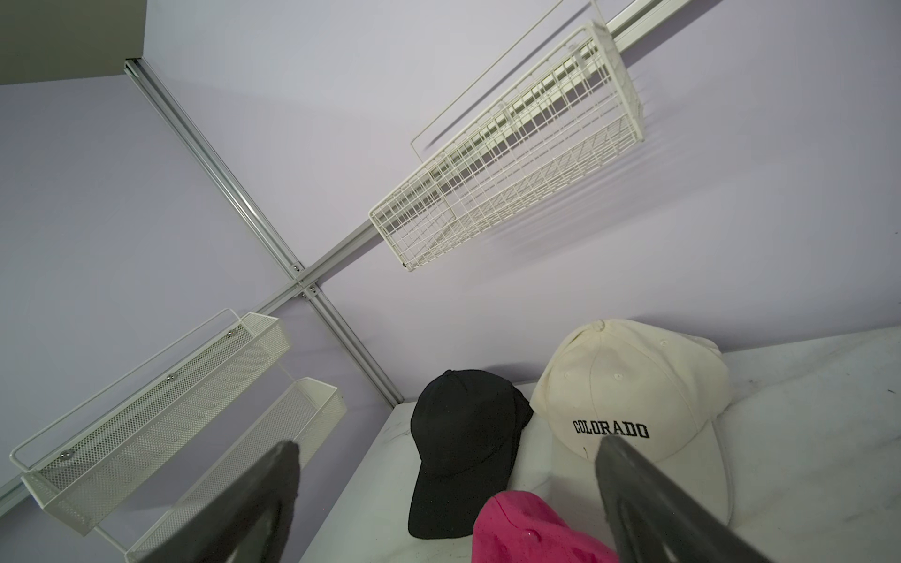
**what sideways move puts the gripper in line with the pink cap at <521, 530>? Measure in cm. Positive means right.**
6.8

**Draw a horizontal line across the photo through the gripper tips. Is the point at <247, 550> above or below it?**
below

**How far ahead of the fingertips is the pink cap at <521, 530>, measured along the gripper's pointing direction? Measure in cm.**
9.9

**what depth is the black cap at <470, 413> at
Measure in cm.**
46.3

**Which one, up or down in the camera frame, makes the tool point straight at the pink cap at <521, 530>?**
down

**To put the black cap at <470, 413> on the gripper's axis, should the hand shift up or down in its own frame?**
down

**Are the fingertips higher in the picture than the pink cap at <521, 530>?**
yes

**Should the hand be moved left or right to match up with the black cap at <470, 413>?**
right

